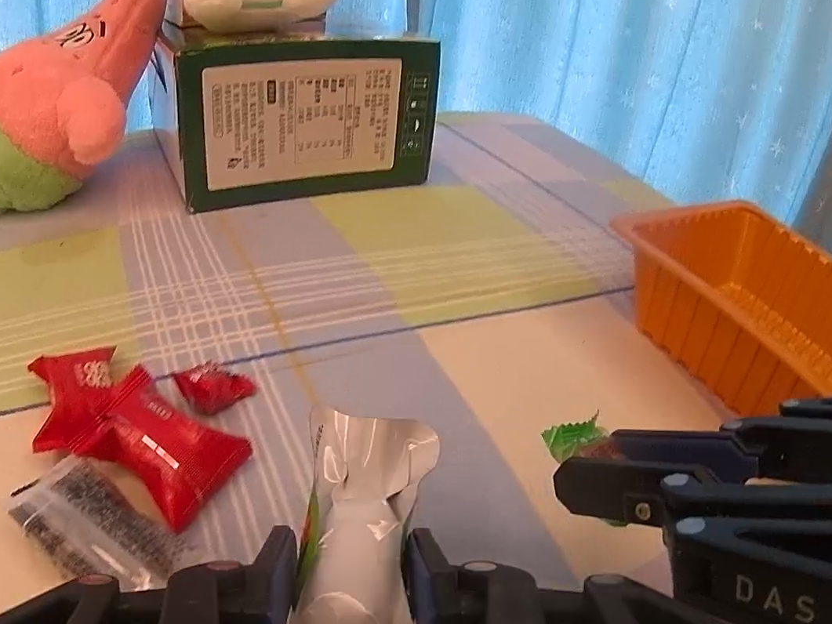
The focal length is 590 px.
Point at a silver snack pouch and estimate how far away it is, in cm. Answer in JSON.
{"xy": [361, 530], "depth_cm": 14.3}
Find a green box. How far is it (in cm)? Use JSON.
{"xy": [307, 119], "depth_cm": 39.2}
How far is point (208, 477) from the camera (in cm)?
22.4
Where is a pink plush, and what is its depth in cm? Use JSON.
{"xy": [56, 107], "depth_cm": 35.4}
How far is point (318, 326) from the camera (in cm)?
31.7
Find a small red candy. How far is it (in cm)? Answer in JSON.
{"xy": [212, 390], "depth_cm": 25.6}
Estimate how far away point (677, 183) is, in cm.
83.3
